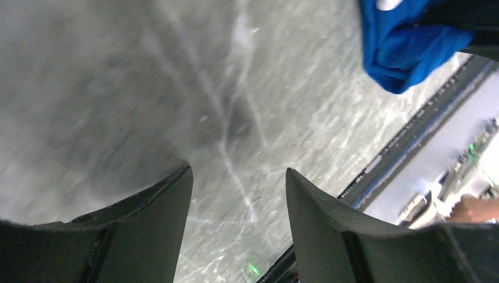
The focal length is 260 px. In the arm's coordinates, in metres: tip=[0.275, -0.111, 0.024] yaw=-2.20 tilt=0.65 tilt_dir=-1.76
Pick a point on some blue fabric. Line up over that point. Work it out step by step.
Blue fabric: pixel (408, 49)
Where the gripper would land: (222, 155)
Error right in the picture ~ 0.121 m
Error up in the picture ~ 0.056 m
Picture right, in the arm's axes = (cos(yaw), sin(yaw)) = (cos(-2.20), sin(-2.20)) = (-0.589, -0.808)
Picture up, in the arm's axes = (-sin(yaw), cos(yaw)) = (0.808, -0.589)
Move = error right * picture right + error up * picture up = 0.121 * (-0.589, -0.808) + 0.056 * (0.808, -0.589) = (-0.026, -0.131) m
Goal = tip + move = (0.275, -0.111) + (-0.026, -0.131) = (0.249, -0.242) m
Length of the move = sqrt((-0.026)**2 + (-0.131)**2) = 0.134 m
Lined up before moving (within 0.02 m)? 0.134 >= 0.02, so no
